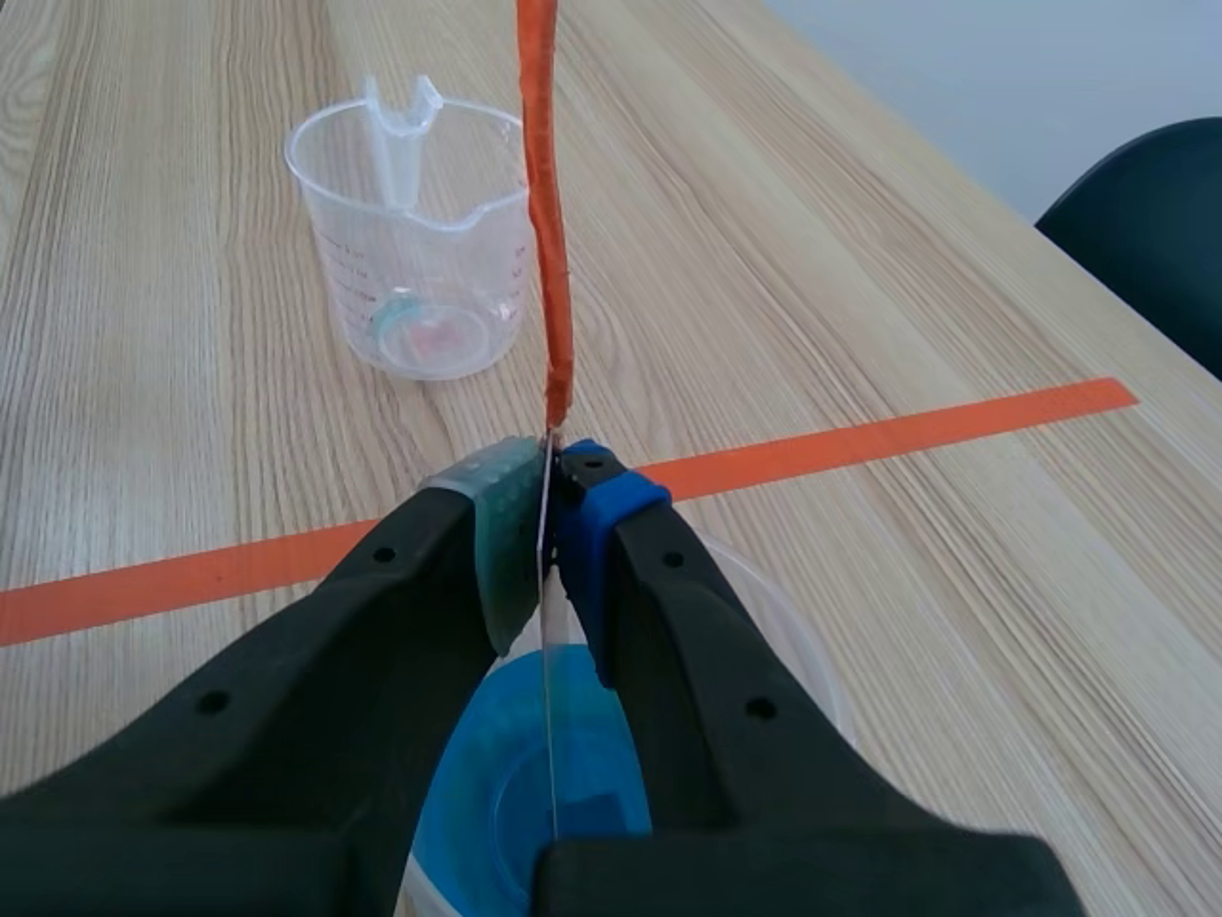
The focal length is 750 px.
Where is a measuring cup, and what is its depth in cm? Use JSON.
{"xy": [413, 191], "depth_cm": 32.6}
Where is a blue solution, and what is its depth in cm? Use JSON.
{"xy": [485, 820], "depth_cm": 18.7}
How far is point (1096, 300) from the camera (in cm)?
43.8
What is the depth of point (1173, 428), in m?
0.368
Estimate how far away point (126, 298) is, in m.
0.333
